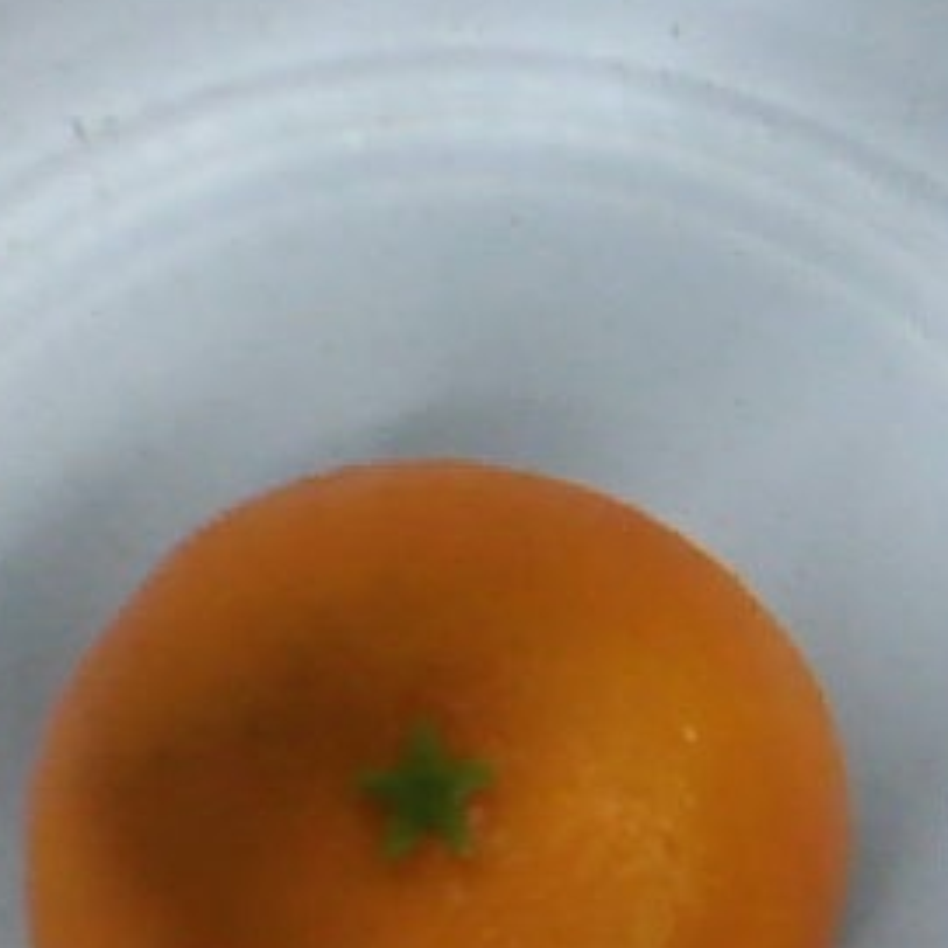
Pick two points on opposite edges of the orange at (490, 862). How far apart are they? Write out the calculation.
Real size ≈ 7.1 cm
Opposite edges: (29, 862), (844, 862)
Size in the image = 844 − 29 = 815 px
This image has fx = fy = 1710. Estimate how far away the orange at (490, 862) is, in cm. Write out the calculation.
Distance = focal length × real size / size in the image = 1710 × 7.1 / 815 = 14.9 cm
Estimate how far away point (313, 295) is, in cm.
20.7
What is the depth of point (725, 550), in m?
0.204
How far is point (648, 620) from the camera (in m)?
0.146
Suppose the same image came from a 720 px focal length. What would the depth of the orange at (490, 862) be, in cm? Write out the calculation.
Distance = focal length × real size / size in the image = 720 × 7.1 / 815 = 6.3 cm
